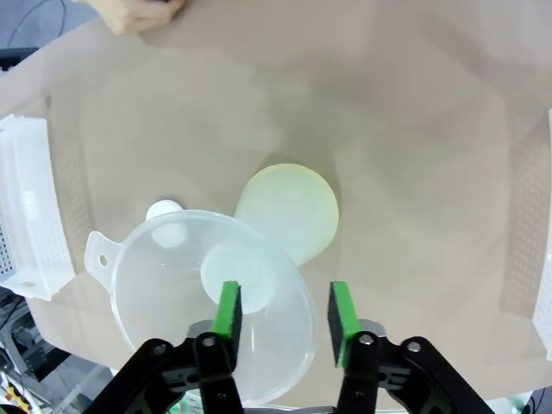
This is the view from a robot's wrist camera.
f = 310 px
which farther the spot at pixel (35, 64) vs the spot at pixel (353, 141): the spot at pixel (35, 64)
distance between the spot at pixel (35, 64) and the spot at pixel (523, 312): 80.7 cm
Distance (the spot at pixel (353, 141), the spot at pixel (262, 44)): 13.7 cm
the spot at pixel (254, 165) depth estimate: 32.8 cm
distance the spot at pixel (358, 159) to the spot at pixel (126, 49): 31.2 cm
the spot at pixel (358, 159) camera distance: 30.4 cm
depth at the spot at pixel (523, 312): 29.6 cm
